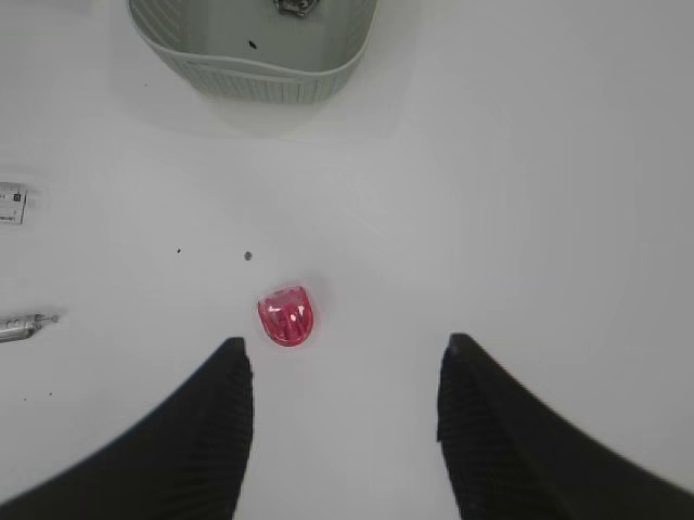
Q: What distance is the ruler @ (13, 194) from the robot's fingertips, in mm? Reply in plain English.
A: Something like 358 millimetres.
